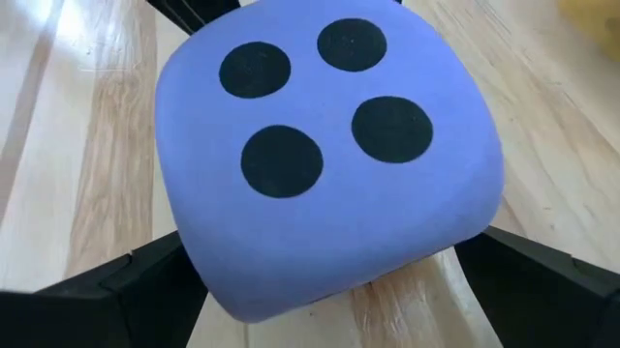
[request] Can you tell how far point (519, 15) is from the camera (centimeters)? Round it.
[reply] 19 cm
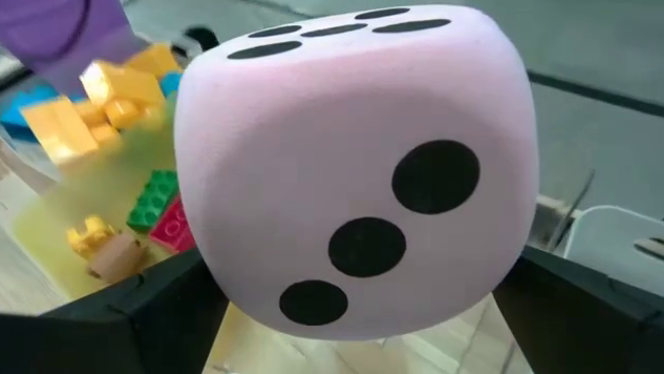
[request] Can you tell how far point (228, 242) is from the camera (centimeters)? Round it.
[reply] 7 cm
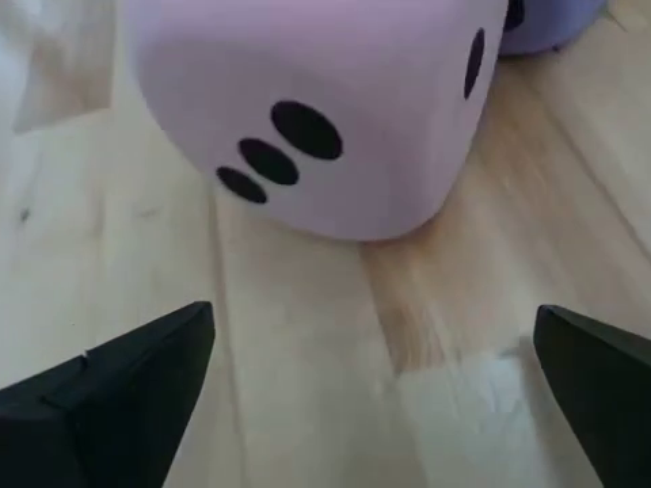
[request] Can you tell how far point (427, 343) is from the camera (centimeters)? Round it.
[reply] 12 cm
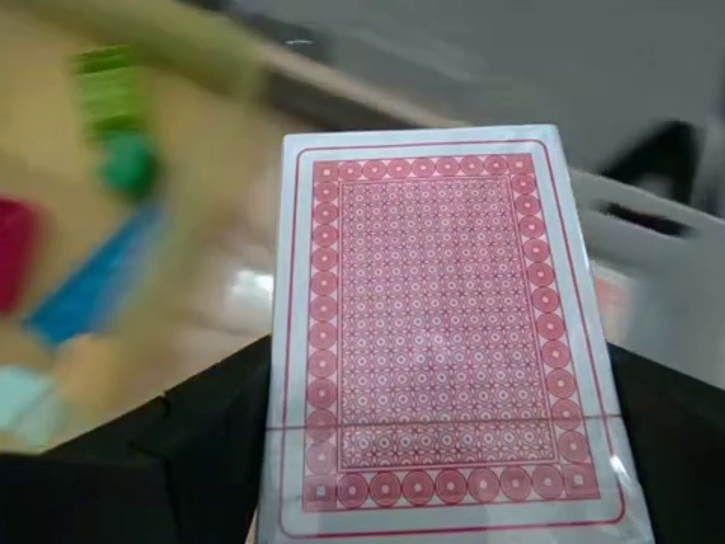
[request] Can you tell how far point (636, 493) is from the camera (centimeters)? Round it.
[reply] 8 cm
